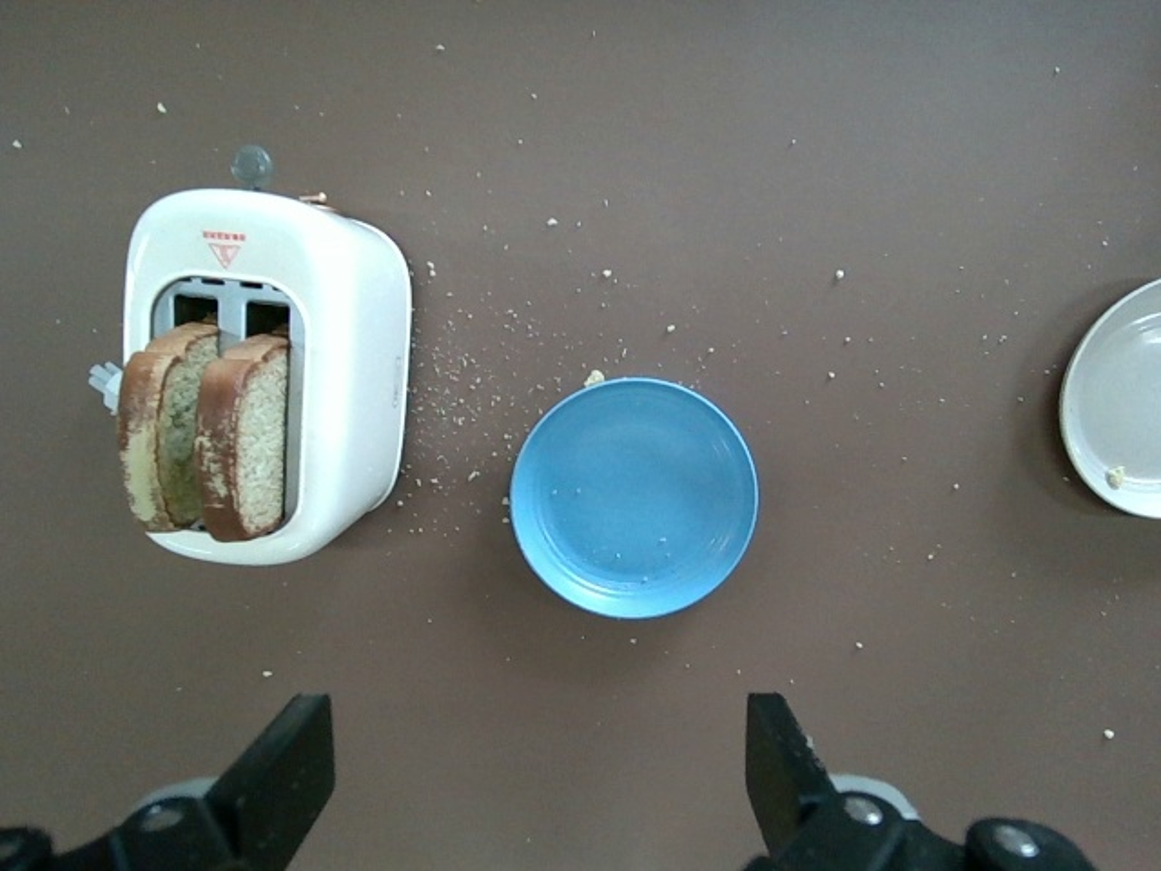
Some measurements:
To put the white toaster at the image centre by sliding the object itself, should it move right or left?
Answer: right
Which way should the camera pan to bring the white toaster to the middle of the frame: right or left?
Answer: left
